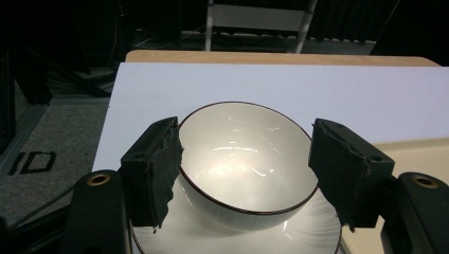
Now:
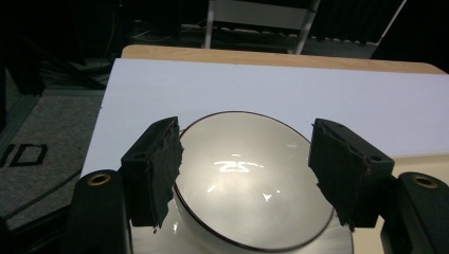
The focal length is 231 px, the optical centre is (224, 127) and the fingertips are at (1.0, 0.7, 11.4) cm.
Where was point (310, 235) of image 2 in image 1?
[298, 202]
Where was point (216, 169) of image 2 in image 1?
[215, 155]
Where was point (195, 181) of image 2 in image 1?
[197, 166]
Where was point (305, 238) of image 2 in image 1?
[295, 204]
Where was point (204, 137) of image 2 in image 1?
[203, 125]
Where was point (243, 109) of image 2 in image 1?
[239, 100]
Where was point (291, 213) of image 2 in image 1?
[284, 190]
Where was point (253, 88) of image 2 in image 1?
[250, 84]
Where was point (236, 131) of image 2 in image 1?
[232, 119]
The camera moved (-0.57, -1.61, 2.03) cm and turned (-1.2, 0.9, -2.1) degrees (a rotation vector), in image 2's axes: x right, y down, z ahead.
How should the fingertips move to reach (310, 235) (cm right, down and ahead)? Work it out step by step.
Same point in image 1: (298, 202)
Lens distortion: small
Corrected for the turn = (298, 202) rotated by (1.2, -0.9, 2.1) degrees = (291, 199)
Disparity in y = 199 − 235 = -36 px
Pixels from centre = 199 − 127 = 72 px
Depth = (focal length × move down − pixels from centre × move ahead) ÷ disparity = (231 × (-1.61) − 72 × 2.03) ÷ (-36) = (-371.91 − 146.16) ÷ (-36) = -518.07 ÷ (-36) = 14.4 cm
Right of the camera = (x − centre x) × depth ÷ focal length = (310 − 224) × 14.4 ÷ 231 = 5.4 cm
Down from the camera = (y − centre y) × depth ÷ focal length = (235 − 127) × 14.4 ÷ 231 = 6.7 cm
Offset = (right, down, depth) − fingertips = (5.4, 6.7, 14.4) − (1.0, 0.7, 11.4) = (4.4, 6.0, 3.0) cm
Would the fingertips close on that exact spot? no
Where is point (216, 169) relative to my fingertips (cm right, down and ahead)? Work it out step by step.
Same point in image 1: (215, 155)
Lens distortion: small
Corrected for the turn = (215, 155) rotated by (1.2, -0.9, 2.1) degrees = (210, 150)
Disparity in y = 150 − 169 = -19 px
Pixels from centre = 150 − 127 = 23 px
Depth = (focal length × move down − pixels from centre × move ahead) ÷ disparity = (231 × (-1.61) − 23 × 2.03) ÷ (-19) = (-371.91 − 46.69) ÷ (-19) = -418.6 ÷ (-19) = 22.0 cm
Right of the camera = (x − centre x) × depth ÷ focal length = (216 − 224) × 22.0 ÷ 231 = -0.8 cm
Down from the camera = (y − centre y) × depth ÷ focal length = (169 − 127) × 22.0 ÷ 231 = 4.0 cm
Offset = (right, down, depth) − fingertips = (-0.8, 4.0, 22.0) − (1.0, 0.7, 11.4) = (-1.8, 3.3, 10.6) cm
Would the fingertips close on that exact spot? no
